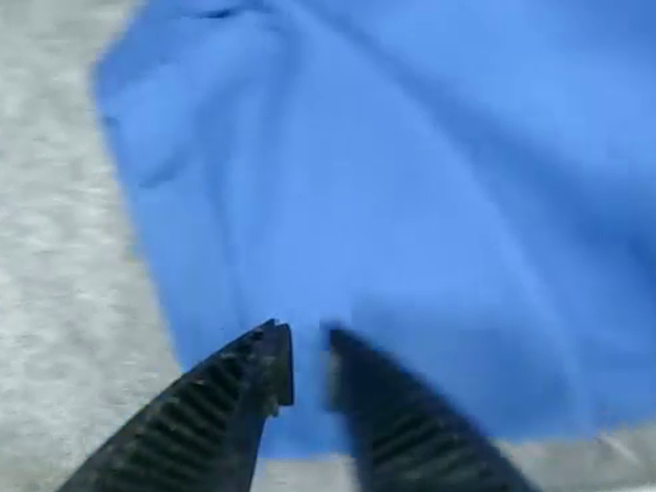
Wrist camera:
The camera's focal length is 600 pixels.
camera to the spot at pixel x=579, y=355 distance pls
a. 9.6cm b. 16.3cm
b. 16.3cm
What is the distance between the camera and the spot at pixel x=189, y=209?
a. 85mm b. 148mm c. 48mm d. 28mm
b. 148mm
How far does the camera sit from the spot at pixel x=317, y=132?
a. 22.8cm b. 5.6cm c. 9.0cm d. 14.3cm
d. 14.3cm
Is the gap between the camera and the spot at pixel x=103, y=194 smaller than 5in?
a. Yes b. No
b. No
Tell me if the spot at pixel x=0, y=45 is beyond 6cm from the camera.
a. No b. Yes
b. Yes
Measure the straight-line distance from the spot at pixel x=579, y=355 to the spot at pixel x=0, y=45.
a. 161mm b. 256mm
a. 161mm
